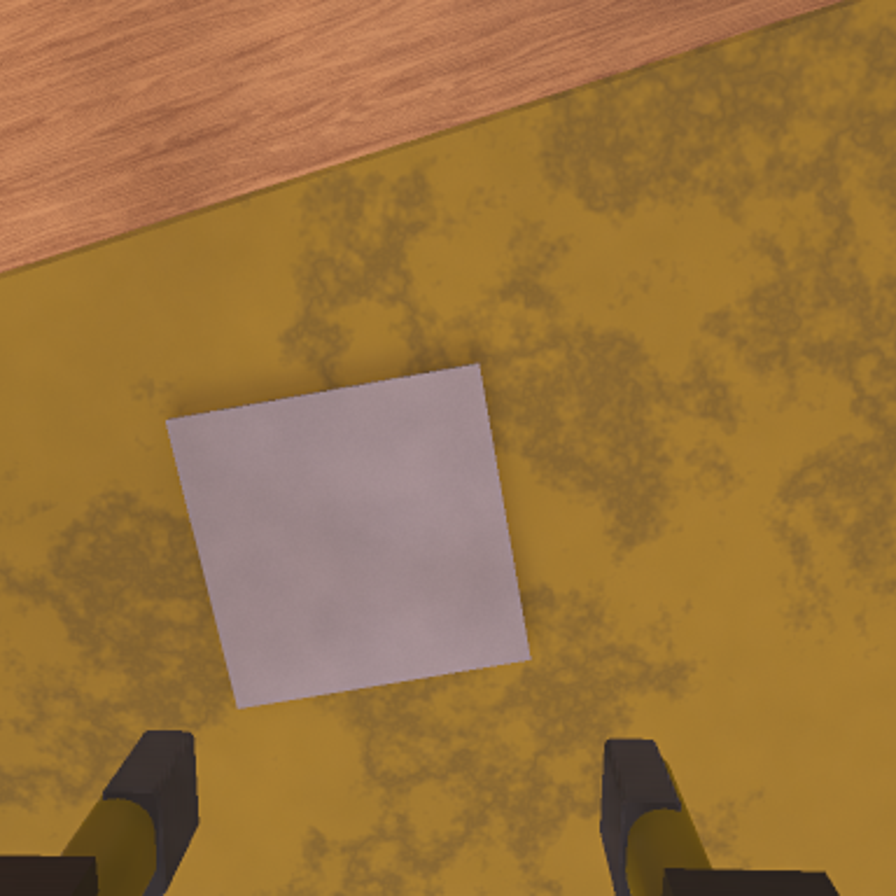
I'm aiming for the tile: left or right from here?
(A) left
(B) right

A

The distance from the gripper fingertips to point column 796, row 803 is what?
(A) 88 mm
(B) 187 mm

B

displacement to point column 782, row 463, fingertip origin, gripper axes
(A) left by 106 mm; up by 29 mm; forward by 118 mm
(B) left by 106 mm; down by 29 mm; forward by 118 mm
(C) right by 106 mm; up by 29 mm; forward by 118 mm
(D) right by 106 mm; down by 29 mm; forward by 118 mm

C

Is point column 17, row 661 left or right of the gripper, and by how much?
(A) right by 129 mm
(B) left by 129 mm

B

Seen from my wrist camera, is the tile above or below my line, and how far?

Up by 8 mm

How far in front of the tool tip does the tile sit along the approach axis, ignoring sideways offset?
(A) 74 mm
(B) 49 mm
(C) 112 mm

C

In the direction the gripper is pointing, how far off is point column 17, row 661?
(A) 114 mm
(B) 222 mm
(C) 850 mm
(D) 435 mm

A

